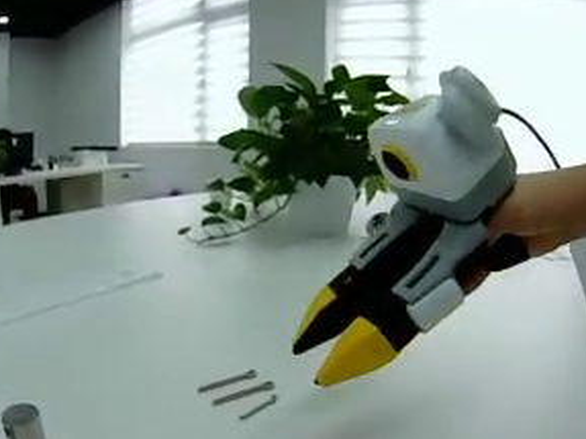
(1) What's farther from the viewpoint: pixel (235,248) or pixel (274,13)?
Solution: Pixel (274,13) is more distant.
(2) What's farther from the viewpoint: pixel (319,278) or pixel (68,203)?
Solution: Pixel (68,203) is more distant.
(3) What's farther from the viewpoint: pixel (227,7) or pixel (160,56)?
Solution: Pixel (160,56) is more distant.
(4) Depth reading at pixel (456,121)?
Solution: I'd say 0.7 feet.
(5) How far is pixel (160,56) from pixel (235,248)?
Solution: Straight line: 12.1 feet.
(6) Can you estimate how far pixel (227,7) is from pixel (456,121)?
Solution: The distance is about 11.8 feet.
